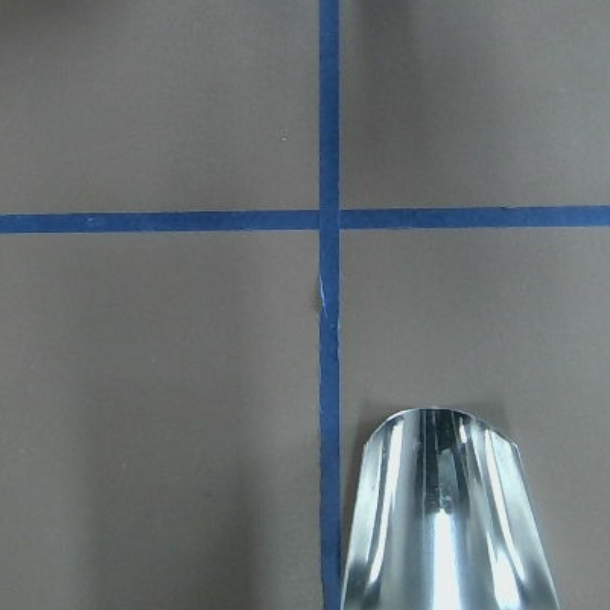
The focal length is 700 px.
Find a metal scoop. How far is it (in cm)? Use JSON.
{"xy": [444, 563], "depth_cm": 32.1}
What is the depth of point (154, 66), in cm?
36.5
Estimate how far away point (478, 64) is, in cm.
35.2
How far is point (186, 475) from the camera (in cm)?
35.6
